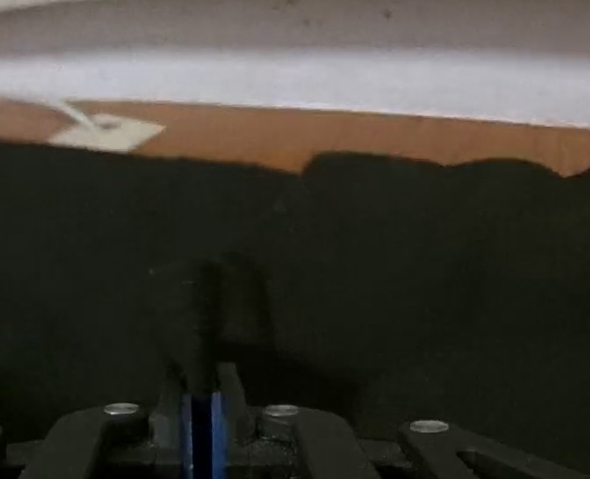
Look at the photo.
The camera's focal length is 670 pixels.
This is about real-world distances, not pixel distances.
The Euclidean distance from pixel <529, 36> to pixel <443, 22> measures two inches.
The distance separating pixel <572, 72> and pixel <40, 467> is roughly fourteen inches.
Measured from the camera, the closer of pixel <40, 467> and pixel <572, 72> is pixel <40, 467>.
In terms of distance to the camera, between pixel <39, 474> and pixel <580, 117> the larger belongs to pixel <580, 117>.
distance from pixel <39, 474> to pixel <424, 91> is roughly fourteen inches
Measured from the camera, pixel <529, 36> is fourteen inches away.
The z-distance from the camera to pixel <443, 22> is fourteen inches.
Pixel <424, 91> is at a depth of fifteen inches.
